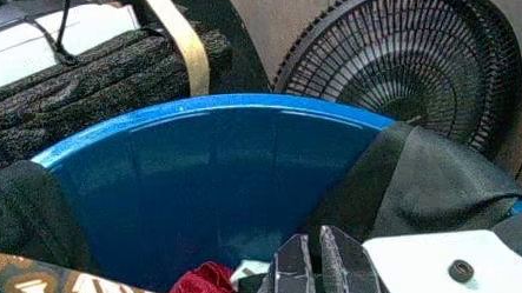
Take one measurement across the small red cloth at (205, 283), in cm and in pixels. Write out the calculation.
Physical size ≈ 4.2 cm
Edge pixels: (181, 276), (235, 292)
Size in the image = √((235 - 181)² + (292 - 276)²) = 56 px
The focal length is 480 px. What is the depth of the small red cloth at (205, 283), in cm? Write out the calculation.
Depth = focal length · physical size / size in the image = 480 · 4.2 / 56 = 36.0 cm
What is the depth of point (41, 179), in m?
0.241
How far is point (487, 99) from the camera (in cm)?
60.9
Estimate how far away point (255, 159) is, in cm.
31.4
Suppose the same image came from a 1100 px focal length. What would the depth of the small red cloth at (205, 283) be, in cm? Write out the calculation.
Depth = focal length · physical size / size in the image = 1100 · 4.2 / 56 = 82.5 cm
